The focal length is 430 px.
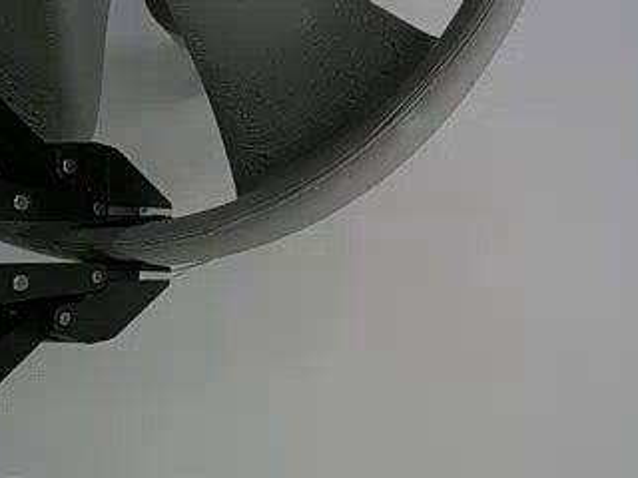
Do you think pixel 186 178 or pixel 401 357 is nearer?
pixel 401 357

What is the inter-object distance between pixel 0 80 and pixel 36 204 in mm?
77

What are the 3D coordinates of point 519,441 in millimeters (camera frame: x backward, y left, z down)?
(-240, -116, 117)

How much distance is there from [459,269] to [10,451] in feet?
1.04

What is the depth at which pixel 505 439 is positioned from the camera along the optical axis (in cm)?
24.2

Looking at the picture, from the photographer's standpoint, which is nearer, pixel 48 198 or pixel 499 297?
pixel 48 198

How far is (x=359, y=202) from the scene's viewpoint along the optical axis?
0.27 metres

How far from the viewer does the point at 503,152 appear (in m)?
0.26

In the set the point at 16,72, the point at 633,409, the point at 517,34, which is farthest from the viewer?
the point at 517,34

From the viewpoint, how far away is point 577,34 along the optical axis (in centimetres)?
25.4

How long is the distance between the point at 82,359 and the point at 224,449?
0.366 feet

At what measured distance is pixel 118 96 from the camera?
0.990 ft

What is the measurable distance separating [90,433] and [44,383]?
0.05 m

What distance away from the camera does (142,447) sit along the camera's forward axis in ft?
0.91

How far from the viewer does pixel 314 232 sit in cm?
27.1

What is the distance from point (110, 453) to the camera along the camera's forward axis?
0.924 ft

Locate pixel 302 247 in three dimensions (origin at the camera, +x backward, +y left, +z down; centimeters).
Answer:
(-27.1, 1.0, 0.6)

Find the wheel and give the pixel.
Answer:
[318, 200]
